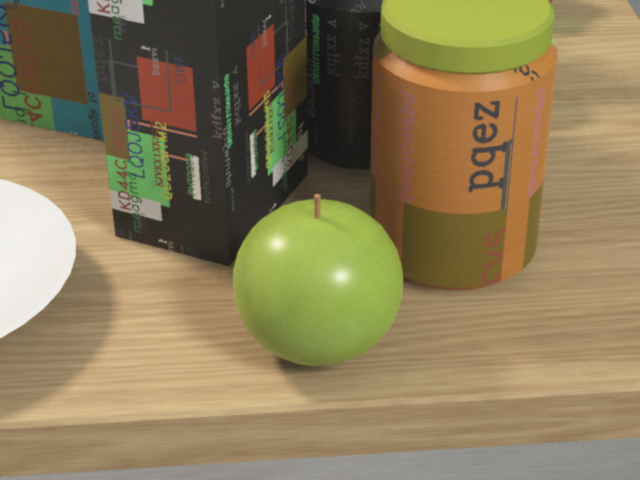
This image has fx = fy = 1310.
Which has more distance from the camera: the jar at (461,135) or the surface at (493,453)? Tell me briefly.

Farther: the surface at (493,453)

Which one is deeper in the image, the surface at (383,177) or the surface at (586,460)? Tell me briefly.

the surface at (586,460)

Which one's further back, the surface at (414,467) or the surface at (591,331)? Answer in a sentence.

That's the surface at (414,467).

What's the depth of the surface at (277,225) in this frame? Answer in a sentence.

It's about 52.0 cm away.

